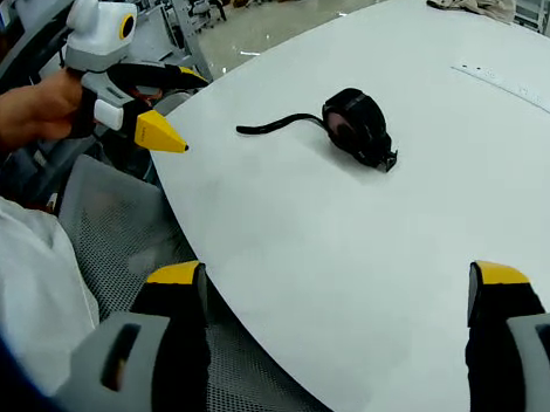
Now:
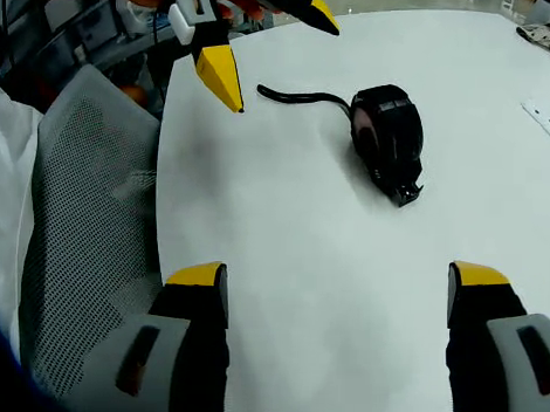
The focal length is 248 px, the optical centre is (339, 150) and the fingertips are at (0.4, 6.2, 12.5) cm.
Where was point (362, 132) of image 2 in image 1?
[339, 129]
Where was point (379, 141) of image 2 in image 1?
[355, 129]
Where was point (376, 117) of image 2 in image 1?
[346, 114]
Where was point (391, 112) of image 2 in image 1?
[355, 107]
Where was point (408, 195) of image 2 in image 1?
[390, 161]
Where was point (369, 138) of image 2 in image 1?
[346, 131]
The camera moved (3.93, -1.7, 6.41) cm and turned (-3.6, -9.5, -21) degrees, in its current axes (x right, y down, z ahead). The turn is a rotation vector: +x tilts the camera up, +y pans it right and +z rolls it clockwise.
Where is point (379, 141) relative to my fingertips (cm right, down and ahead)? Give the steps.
In image 1: (355, 129)
Lens distortion: small
Corrected for the turn = (355, 129) rotated by (3.6, 9.5, 21) degrees = (406, 128)
Parallax in x = 406 - 379 = 27 px
Pixels from centre = 406 - 339 = 67 px
Depth = (focal length × move right - pixels from centre × move ahead) / parallax = (248 × 3.93 - 67 × 6.41) / 27 = (974.64 - 429.47) / 27 = 545.17 / 27 = 20.2 cm
Right of the camera = (x - centre x) × depth / focal length = (379 - 339) × 20.2 / 248 = 3.3 cm
Down from the camera = (y - centre y) × depth / focal length = (141 - 150) × 20.2 / 248 = -0.7 cm
Offset = (right, down, depth) - fingertips = (3.3, -0.7, 20.2) - (0.4, 6.2, 12.5) = (2.9, -6.9, 7.7) cm
Would closing now pinch that exact spot? no
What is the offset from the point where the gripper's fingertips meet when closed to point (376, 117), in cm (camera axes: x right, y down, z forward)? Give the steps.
In image 1: (346, 114)
Lens distortion: small
Corrected for the turn = (346, 114) rotated by (3.6, 9.5, 21) degrees = (403, 110)
Parallax in x = 403 - 376 = 27 px
Pixels from centre = 403 - 339 = 64 px
Depth = (focal length × move right - pixels from centre × move ahead) / parallax = (248 × 3.93 - 64 × 6.41) / 27 = (974.64 - 410.24) / 27 = 564.4 / 27 = 20.9 cm
Right of the camera = (x - centre x) × depth / focal length = (376 - 339) × 20.9 / 248 = 3.1 cm
Down from the camera = (y - centre y) × depth / focal length = (117 - 150) × 20.9 / 248 = -2.8 cm
Offset = (right, down, depth) - fingertips = (3.1, -2.8, 20.9) - (0.4, 6.2, 12.5) = (2.7, -9.0, 8.4) cm
Would closing now pinch that exact spot? no
